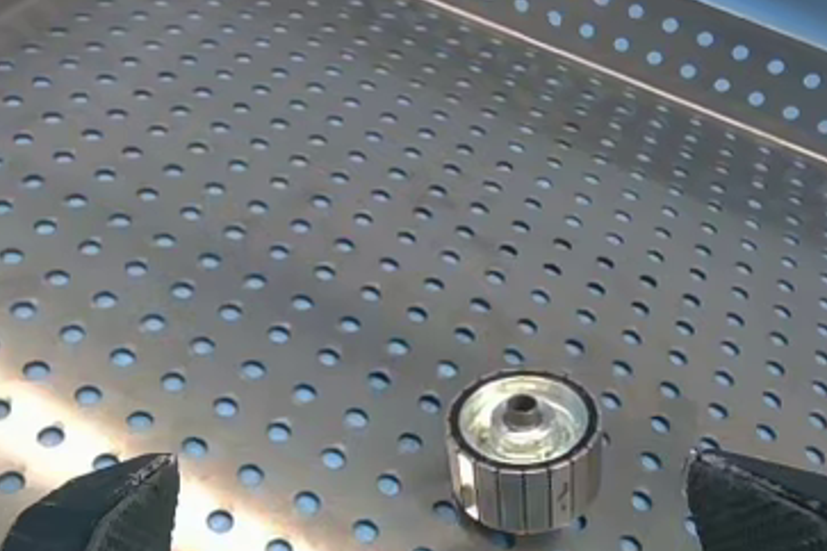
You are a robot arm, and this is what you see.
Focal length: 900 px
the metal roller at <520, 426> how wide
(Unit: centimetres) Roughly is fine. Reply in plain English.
The metal roller at <520, 426>: about 4 cm.
